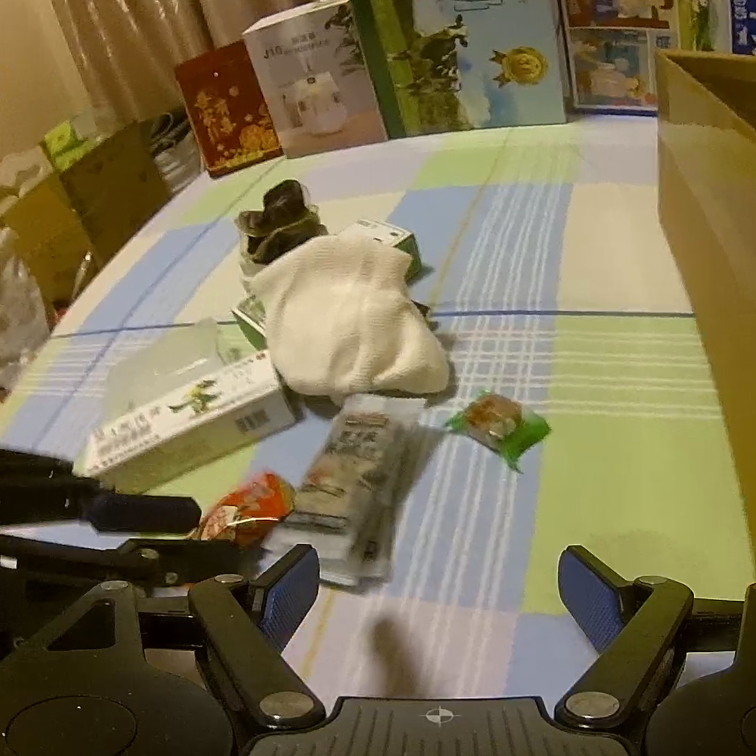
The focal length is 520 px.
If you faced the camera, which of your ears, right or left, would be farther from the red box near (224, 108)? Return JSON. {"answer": "left"}
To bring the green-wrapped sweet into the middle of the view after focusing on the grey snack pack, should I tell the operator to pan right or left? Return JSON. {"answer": "right"}
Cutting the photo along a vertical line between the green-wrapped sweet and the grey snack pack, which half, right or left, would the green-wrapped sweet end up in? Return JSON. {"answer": "right"}
